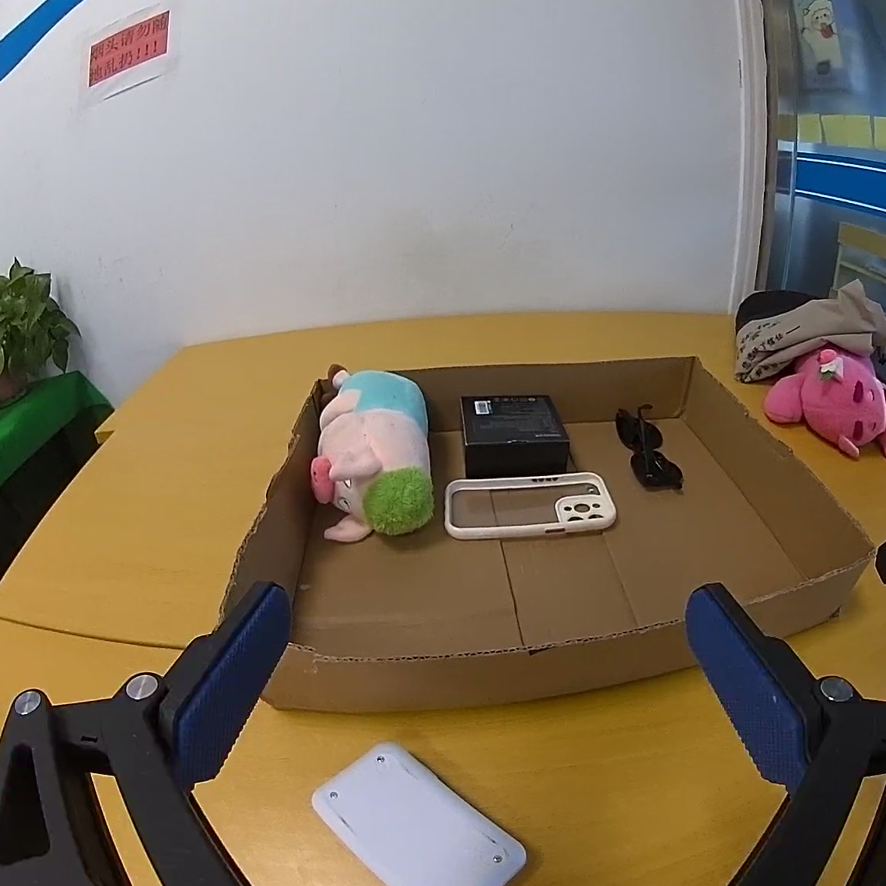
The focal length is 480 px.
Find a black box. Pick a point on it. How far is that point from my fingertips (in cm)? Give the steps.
Where the fingertips would meet: at (487, 570), depth ≈ 13.1 cm
Black box: at (513, 433), depth ≈ 46.2 cm
Forward = object depth − fingertip depth = 46.2 − 13.1 = 33.1 cm
Right of the fingertips ≈ 2.4 cm
Down from the fingertips ≈ -4.7 cm
Distance = √(forward² + right² + down²) = √(33.1² + 2.4² + (-4.7)²) = 33.5 cm
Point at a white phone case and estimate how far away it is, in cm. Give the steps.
Location: (530, 506)
Edge pixels: (444, 511), (613, 501)
Apparent size = √((613 − 444)² + (511 − 501)²) = 169 px
Real size ≈ 15.6 cm
Distance = focal length × real size / apparent size = 480 × 15.6 / 169 = 44.3 cm
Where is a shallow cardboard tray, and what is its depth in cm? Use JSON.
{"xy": [465, 667], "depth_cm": 22.5}
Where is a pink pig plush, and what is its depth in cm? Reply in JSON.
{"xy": [376, 449], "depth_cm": 37.4}
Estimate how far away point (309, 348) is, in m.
0.849
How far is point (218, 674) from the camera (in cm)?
7.2
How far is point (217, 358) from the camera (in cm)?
83.9
